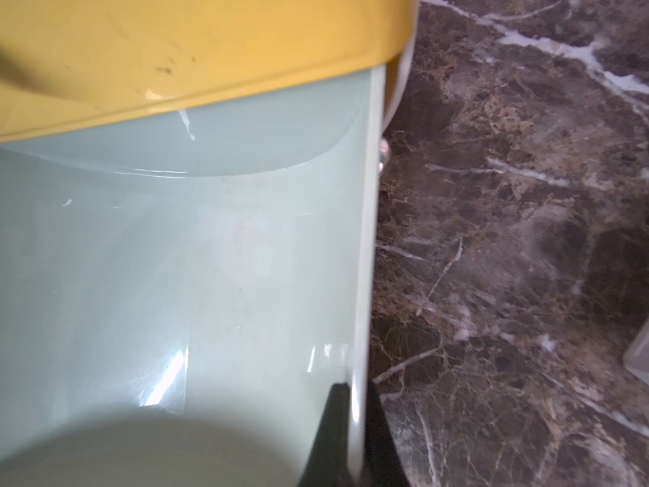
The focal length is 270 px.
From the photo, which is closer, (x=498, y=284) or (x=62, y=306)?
(x=498, y=284)

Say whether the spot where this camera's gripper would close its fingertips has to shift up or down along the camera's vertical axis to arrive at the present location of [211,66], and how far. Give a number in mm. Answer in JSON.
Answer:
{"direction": "up", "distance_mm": 92}

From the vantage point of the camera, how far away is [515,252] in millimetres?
152

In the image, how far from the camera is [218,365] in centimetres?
17.3

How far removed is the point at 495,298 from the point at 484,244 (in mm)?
30

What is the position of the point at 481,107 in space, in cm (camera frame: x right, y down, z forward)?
(10.5, -8.4, 17.2)

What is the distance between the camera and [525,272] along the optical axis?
149mm

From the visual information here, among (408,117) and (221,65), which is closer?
(221,65)

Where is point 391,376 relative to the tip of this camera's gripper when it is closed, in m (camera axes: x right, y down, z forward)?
(0.032, 0.023, 0.066)

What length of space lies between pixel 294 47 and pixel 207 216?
135 mm

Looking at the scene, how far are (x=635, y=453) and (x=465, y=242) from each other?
0.410ft

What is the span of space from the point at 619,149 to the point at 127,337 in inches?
12.83

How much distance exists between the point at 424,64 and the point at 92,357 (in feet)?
0.98

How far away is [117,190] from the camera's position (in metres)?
0.19

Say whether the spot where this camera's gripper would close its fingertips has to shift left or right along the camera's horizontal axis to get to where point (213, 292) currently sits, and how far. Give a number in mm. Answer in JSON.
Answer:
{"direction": "left", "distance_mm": 77}

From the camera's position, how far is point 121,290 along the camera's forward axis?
7.70 inches

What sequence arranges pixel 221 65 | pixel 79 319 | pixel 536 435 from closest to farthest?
pixel 221 65
pixel 536 435
pixel 79 319

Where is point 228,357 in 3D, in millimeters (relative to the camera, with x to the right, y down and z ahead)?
(-58, 65, 172)

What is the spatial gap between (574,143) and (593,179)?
0.02m

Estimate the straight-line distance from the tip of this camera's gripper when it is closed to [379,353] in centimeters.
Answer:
7.5

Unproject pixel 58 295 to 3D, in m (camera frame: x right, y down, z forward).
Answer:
(-0.186, 0.034, 0.208)

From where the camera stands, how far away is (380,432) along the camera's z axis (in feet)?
0.23

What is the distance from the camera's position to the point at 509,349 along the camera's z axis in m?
0.14

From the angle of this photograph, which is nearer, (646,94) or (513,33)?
(646,94)

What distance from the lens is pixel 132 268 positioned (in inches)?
7.56

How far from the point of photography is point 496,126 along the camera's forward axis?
0.549ft

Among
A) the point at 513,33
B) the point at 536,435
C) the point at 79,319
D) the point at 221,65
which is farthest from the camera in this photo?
the point at 79,319
